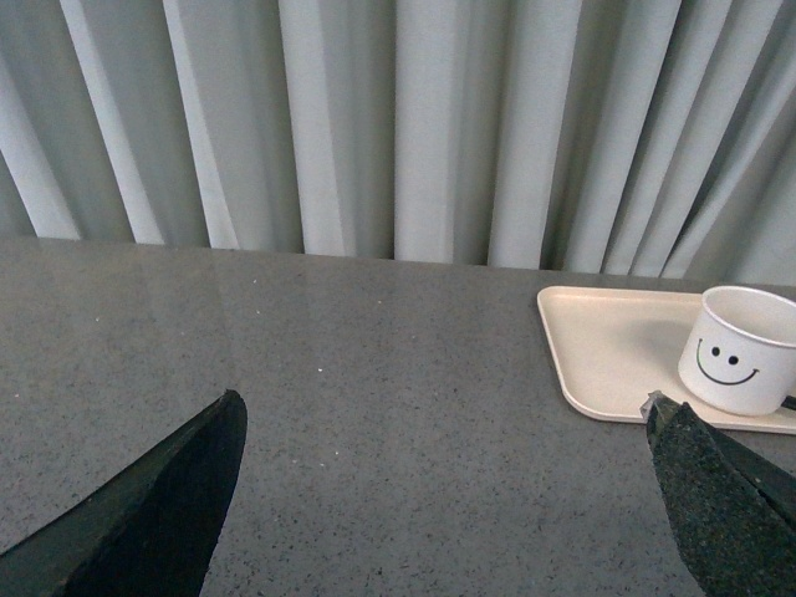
Query: Which way to the mug located at 736,366 from the tool tip, left or right?
Result: Right
Query: Going 5 inches along the direction the fingers point: short of the mug located at 736,366 still? Return a boolean.
Result: True
